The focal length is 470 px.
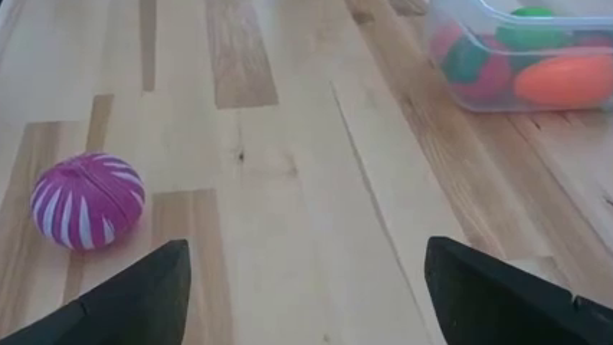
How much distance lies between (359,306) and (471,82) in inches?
7.27

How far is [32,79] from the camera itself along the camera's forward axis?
337 millimetres

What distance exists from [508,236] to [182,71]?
0.256 m

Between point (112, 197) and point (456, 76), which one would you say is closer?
point (112, 197)

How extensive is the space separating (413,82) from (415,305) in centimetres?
19.3

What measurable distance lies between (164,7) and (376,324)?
13.30 inches

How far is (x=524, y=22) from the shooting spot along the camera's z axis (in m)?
0.283

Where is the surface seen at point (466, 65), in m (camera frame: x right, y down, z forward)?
(0.108, -0.073, 0.329)

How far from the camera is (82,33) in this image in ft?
1.260

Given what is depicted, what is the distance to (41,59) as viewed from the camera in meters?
0.354

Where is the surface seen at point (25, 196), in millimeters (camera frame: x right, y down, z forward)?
(-167, 14, 264)

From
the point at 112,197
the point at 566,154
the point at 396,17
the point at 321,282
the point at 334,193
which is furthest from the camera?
the point at 396,17

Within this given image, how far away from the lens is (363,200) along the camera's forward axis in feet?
0.944

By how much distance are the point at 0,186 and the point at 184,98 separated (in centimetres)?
13.4

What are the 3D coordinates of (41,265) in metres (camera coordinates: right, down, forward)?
(-0.140, 0.049, 0.235)

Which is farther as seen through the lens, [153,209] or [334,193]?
[334,193]

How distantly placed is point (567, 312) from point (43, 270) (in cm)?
24.1

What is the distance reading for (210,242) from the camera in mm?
256

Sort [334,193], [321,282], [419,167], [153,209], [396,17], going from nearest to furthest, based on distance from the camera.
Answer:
[321,282], [153,209], [334,193], [419,167], [396,17]

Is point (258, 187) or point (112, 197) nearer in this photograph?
point (112, 197)

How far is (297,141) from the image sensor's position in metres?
0.317

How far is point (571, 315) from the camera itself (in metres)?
0.070

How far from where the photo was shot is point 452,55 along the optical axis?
1.136 ft
